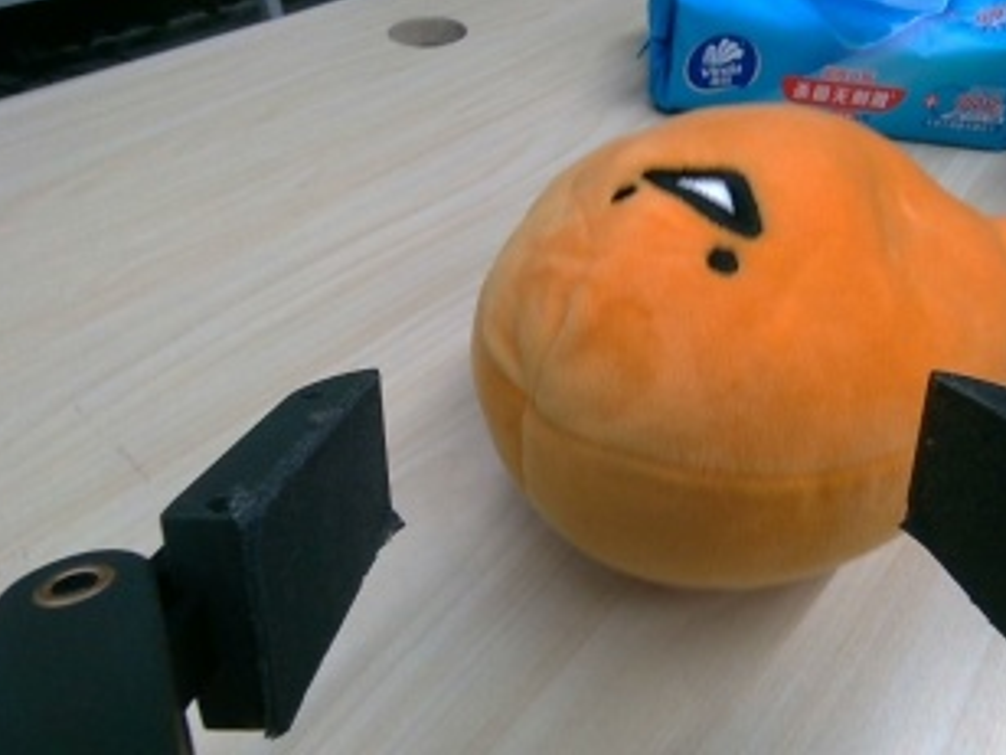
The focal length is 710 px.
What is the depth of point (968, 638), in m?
0.187
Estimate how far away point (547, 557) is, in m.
0.199
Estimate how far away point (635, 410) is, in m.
0.128
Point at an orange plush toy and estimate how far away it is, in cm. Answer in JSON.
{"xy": [743, 276], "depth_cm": 13.0}
